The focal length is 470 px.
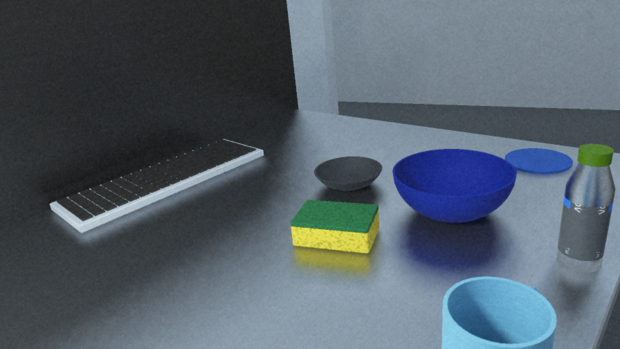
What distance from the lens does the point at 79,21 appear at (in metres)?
0.767

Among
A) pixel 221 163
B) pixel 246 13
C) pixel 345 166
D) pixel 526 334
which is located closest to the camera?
pixel 526 334

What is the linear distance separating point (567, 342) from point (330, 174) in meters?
0.443

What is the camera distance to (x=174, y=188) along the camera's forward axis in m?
0.791

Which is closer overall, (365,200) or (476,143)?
(365,200)

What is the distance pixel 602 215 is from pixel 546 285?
90 millimetres

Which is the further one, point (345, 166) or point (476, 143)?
point (476, 143)

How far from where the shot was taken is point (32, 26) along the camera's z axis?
71.6 cm

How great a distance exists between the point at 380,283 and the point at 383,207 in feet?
0.587

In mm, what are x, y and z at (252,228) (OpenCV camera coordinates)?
(-82, 77, 659)

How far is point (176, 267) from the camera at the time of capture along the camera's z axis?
0.588m

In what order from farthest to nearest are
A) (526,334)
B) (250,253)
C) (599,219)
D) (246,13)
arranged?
(246,13), (250,253), (599,219), (526,334)

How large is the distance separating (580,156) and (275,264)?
35.4cm

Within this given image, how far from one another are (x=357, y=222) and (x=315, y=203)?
79 mm

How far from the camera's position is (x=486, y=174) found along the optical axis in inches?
26.41

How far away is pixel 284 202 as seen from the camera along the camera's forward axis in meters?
0.725

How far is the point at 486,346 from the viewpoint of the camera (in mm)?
290

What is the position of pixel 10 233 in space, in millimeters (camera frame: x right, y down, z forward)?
(-462, 91, 719)

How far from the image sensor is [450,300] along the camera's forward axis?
33.7 centimetres

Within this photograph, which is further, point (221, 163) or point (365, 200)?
point (221, 163)

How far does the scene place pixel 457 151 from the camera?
0.695m

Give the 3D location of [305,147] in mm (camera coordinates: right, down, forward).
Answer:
(-9, -54, 940)

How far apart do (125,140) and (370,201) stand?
477 millimetres
